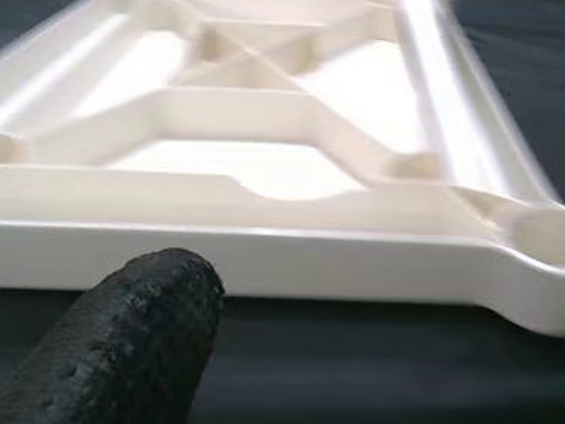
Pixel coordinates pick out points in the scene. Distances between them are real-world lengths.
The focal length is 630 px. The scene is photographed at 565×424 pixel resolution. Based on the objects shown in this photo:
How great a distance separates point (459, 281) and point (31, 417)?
0.609ft

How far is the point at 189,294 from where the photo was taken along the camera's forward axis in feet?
0.301

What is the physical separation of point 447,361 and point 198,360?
5.82 inches

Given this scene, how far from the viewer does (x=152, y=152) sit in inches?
13.99

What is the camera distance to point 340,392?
0.692ft

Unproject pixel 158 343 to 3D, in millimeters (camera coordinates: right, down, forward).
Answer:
(-15, 16, 80)

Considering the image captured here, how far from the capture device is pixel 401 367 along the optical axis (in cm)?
21.7

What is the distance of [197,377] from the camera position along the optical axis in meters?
0.092

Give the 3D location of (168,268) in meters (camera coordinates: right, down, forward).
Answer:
(-0.016, 0.008, 0.091)

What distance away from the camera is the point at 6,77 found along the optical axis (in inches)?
15.04

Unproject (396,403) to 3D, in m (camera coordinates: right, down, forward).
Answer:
(0.038, 0.065, 0.207)

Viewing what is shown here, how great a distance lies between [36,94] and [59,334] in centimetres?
34.7

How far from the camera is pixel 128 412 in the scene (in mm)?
70

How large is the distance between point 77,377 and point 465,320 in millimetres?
191

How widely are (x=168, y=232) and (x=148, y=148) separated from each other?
152mm

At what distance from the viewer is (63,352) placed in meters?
0.070

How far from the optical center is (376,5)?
0.559m

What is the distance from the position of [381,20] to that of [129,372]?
0.544 metres
